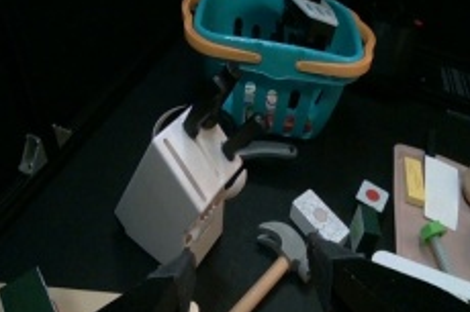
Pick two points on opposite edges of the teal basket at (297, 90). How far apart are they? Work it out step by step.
True span ≈ 21.9 cm
Edge pixels: (186, 35), (352, 80)
Apparent span = √((352 - 186)² + (80 - 35)²) = 172 px
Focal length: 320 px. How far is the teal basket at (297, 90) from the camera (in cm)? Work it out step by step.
Depth = focal length · true span / apparent span = 320 · 21.9 / 172 = 40.7 cm
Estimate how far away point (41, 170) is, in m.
0.41
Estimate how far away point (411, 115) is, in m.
0.58
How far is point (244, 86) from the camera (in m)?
0.45
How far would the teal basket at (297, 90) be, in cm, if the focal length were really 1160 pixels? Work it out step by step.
Depth = focal length · true span / apparent span = 1160 · 21.9 / 172 = 147.7 cm
